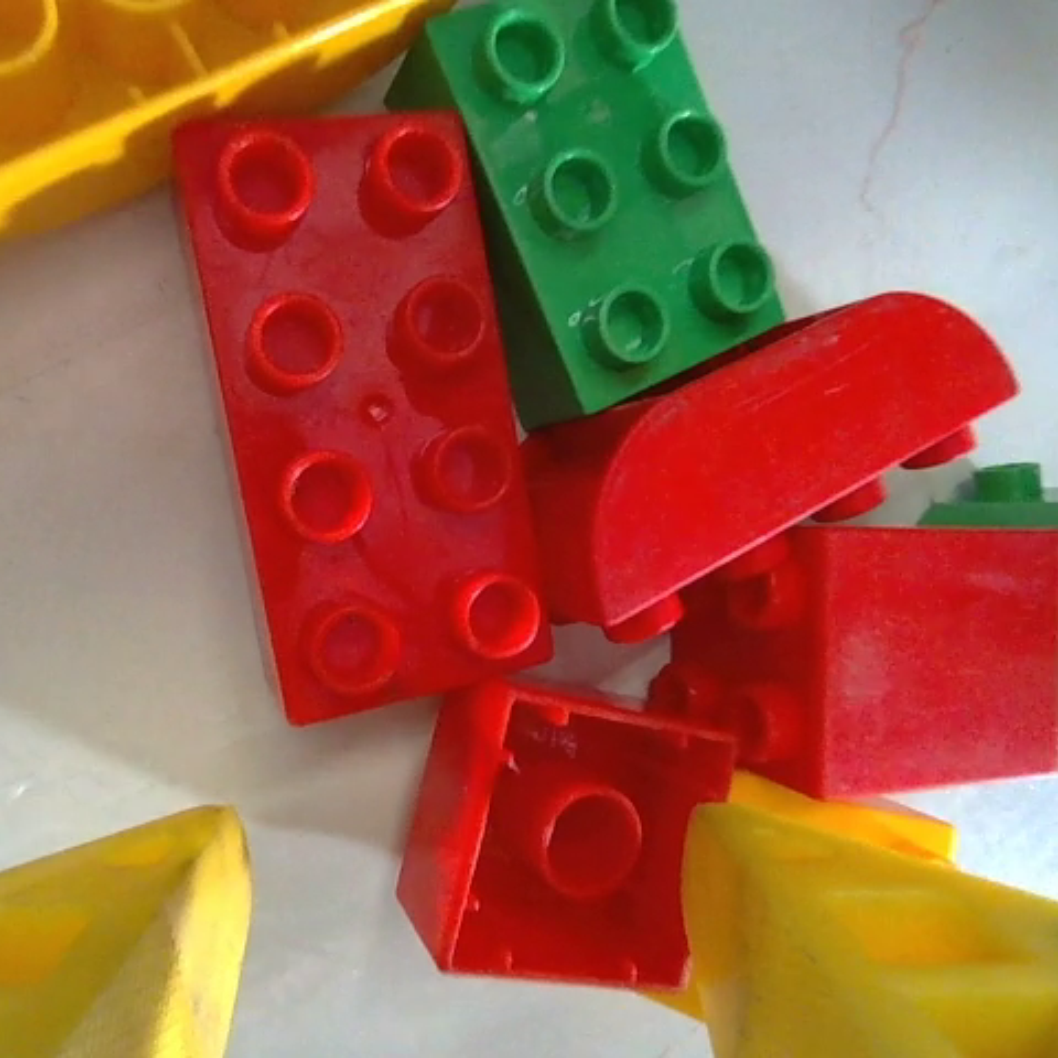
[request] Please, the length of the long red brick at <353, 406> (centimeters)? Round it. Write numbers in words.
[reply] six centimetres
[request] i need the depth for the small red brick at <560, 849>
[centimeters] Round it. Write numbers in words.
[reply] ten centimetres
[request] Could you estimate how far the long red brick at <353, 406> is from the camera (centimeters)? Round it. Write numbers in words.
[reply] nine centimetres
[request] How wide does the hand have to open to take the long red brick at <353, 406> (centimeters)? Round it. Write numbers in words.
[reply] three centimetres
